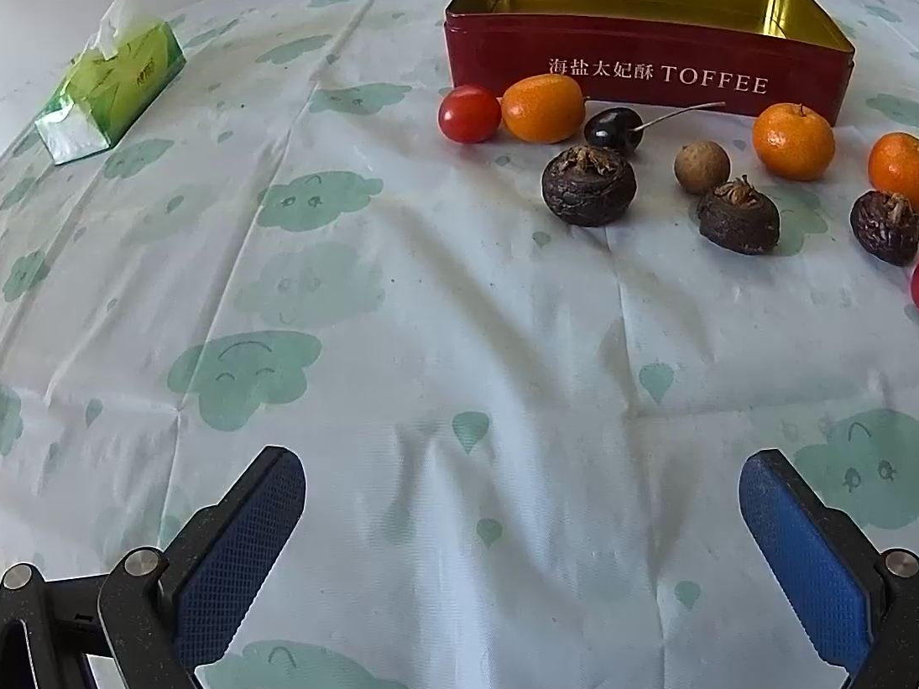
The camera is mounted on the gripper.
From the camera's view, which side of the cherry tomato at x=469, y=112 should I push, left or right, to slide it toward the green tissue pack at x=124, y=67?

right

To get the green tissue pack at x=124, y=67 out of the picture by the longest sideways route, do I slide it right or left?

right

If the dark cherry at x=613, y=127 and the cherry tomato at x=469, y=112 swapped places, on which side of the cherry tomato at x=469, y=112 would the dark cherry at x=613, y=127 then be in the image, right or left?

left

